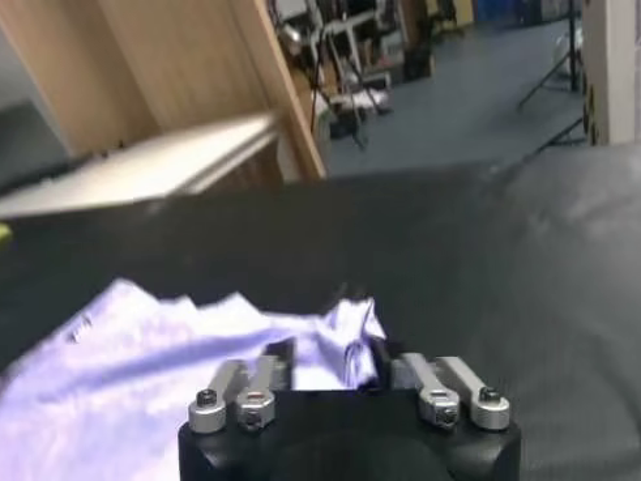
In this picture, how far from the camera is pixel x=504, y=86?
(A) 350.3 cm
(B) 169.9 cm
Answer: (A)
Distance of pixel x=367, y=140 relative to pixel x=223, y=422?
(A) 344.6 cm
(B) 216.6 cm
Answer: (A)
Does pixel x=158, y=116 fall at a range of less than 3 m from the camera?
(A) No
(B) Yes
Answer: (B)
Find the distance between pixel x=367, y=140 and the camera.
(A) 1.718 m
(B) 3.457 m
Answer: (B)
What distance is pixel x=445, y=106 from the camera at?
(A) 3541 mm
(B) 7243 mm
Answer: (A)
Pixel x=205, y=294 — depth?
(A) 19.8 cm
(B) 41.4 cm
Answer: (B)
